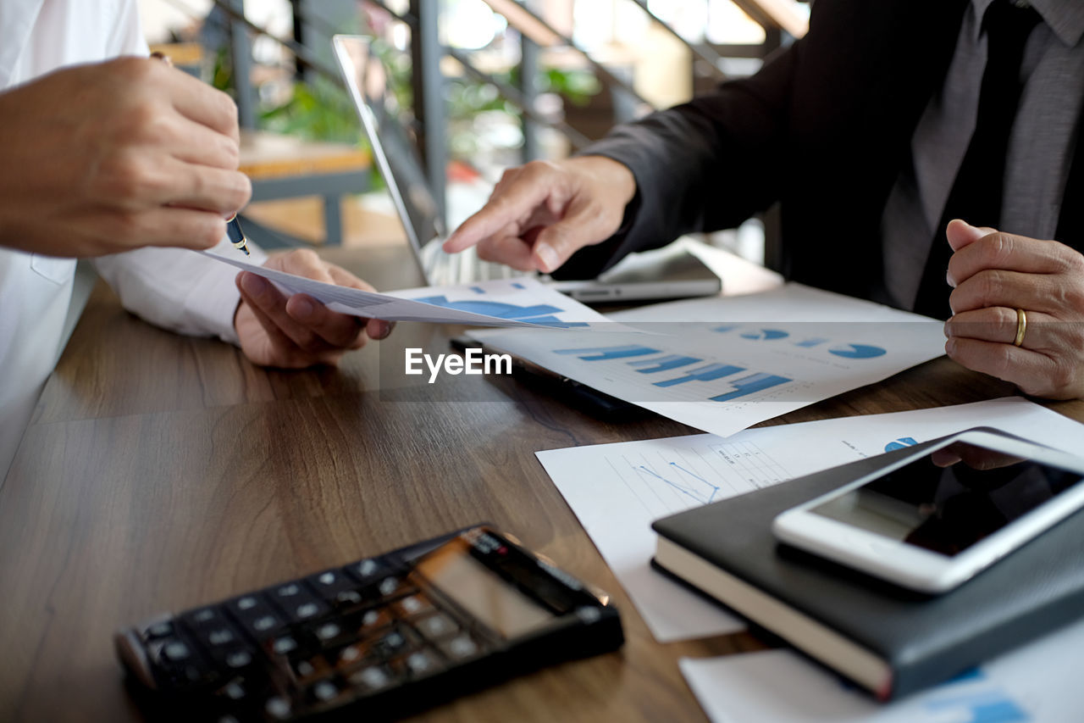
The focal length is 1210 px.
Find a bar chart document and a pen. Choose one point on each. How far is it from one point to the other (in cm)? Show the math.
Bar chart document: pixel (734, 355), depth ≈ 72.6 cm
Pen: pixel (231, 219), depth ≈ 63.8 cm
Gap in the image plane ≈ 28.9 cm
Depth gap = 72.6 − 63.8 = 8.8 cm
Distance = √(gap in the image plane² + depth gap²) = √(28.9² + 8.8²) = 30.2 cm
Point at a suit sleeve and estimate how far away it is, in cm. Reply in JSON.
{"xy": [699, 164], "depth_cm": 91.9}
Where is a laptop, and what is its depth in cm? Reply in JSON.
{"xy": [429, 220], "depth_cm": 100.4}
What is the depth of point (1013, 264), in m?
0.67
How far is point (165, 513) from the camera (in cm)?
58.2
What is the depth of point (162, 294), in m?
0.82
